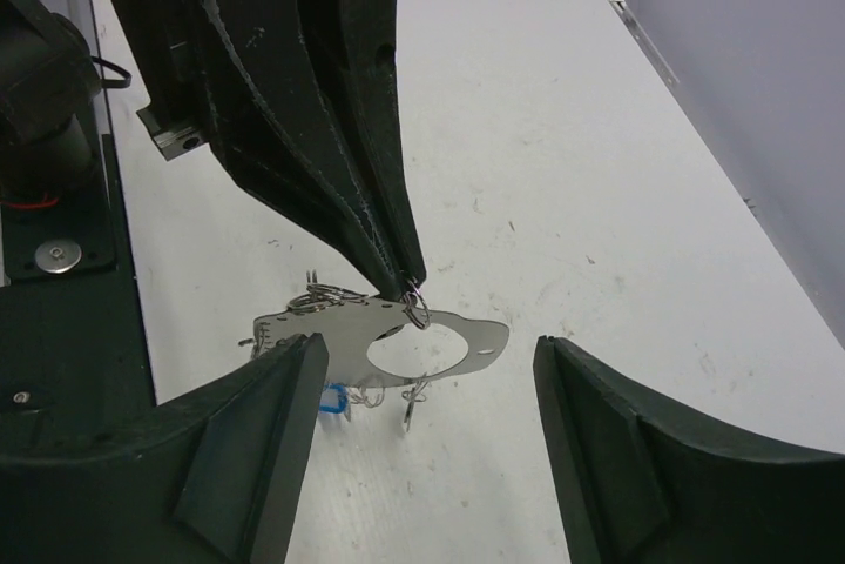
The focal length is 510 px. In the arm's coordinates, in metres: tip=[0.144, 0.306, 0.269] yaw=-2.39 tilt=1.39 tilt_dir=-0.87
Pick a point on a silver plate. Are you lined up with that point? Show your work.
Silver plate: at (359, 320)
Spot straight below the gripper: (333, 477)
Error right in the image: about -0.016 m (measured parallel to the ground, though from here the point appears right of the landing spot)
Error up in the image: about 0.024 m
Image right, in the arm's axes = (cos(yaw), sin(yaw)) = (cos(-2.39), sin(-2.39)) = (-0.731, -0.683)
Image up, in the arm's axes = (-sin(yaw), cos(yaw)) = (0.683, -0.731)
Move = error right * image right + error up * image up = -0.016 * (-0.731, -0.683) + 0.024 * (0.683, -0.731) = (0.028, -0.007) m
New position = tip + move = (0.144, 0.306) + (0.028, -0.007) = (0.172, 0.299) m
Distance to move = sqrt(0.028^2 + (-0.007)^2) = 0.029 m
Lined up (within 0.02 m)? 0.029 >= 0.02, so no
